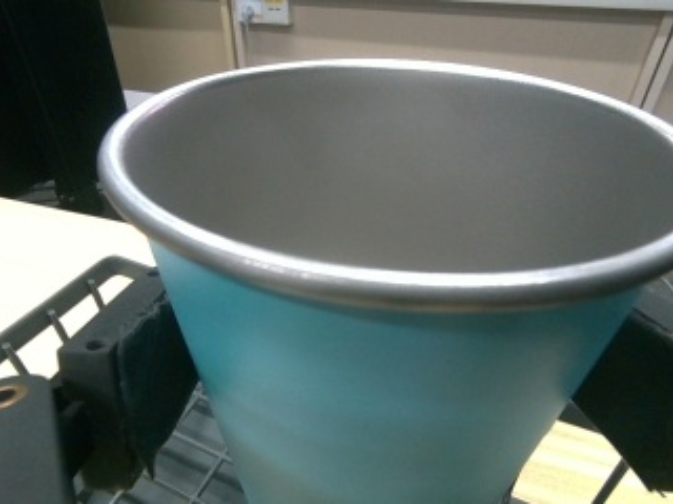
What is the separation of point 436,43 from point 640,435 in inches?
54.57

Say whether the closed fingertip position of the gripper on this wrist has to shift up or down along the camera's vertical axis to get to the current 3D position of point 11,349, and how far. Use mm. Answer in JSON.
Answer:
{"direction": "down", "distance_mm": 29}

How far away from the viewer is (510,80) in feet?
0.304

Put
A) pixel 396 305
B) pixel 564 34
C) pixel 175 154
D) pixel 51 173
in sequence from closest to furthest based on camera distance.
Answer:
pixel 396 305 → pixel 175 154 → pixel 564 34 → pixel 51 173

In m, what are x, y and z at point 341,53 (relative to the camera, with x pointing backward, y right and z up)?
(-1.399, 0.016, 0.610)

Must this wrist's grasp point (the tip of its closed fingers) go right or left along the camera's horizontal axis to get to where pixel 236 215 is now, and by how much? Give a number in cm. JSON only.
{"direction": "left", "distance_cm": 2.9}

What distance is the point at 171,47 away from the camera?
1.552 metres

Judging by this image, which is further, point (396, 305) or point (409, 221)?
point (409, 221)

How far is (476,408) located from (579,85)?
143.0 cm

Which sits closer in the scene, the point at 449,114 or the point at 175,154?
the point at 175,154

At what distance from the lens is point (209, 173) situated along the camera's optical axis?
8.9cm

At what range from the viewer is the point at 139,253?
1.229 feet

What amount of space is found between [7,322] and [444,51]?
1.280 meters

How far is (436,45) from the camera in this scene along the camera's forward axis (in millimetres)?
1295

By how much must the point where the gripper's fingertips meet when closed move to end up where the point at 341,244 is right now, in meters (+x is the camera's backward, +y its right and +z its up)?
(-0.012, -0.006, 0.008)

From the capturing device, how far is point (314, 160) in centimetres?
11.1

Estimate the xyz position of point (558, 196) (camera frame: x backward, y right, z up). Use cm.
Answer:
(-8.9, 4.3, 1.1)

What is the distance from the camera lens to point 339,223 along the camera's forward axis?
122 mm

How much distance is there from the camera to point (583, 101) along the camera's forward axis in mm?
83

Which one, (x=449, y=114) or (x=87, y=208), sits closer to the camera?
(x=449, y=114)

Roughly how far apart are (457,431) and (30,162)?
162.8 cm

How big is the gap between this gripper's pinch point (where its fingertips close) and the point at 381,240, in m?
0.017

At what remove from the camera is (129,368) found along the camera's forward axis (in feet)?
0.219

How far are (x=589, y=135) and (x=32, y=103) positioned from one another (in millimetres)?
1480

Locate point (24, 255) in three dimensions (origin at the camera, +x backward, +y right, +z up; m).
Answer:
(-0.372, -0.258, -0.003)

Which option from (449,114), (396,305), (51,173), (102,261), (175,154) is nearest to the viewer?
(396,305)

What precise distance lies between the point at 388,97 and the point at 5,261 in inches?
15.15
